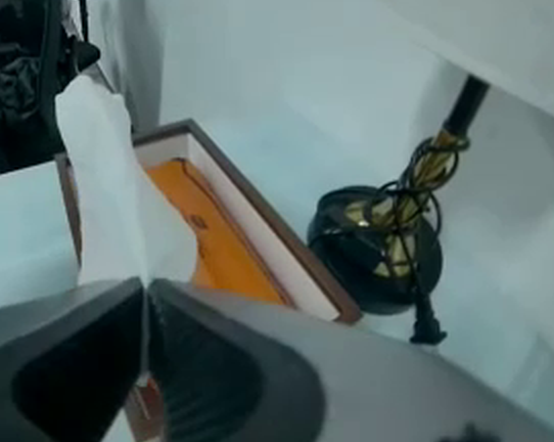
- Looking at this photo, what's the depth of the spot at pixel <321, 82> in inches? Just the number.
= 16.3
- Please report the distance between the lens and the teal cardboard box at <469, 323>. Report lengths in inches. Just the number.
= Not in the image.
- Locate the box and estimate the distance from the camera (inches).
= <211, 226>, 8.9 inches
